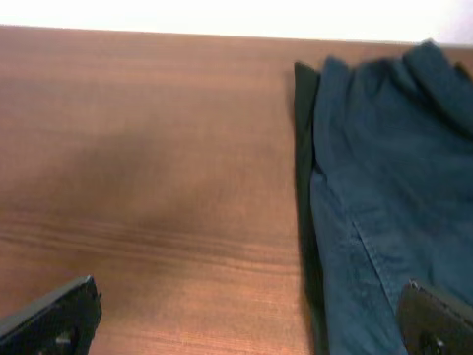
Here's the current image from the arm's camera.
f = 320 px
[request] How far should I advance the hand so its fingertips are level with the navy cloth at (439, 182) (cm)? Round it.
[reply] 25 cm ahead.
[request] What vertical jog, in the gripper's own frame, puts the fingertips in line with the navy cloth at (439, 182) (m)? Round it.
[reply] Shift 0.08 m down.
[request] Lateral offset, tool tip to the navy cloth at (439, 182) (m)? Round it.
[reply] Best guess: 0.21 m to the right.
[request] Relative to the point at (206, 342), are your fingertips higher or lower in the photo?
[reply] The fingertips are higher in the photo.
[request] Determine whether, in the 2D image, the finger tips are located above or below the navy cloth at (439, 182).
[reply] The finger tips appear below the navy cloth at (439, 182) in the 2D image.
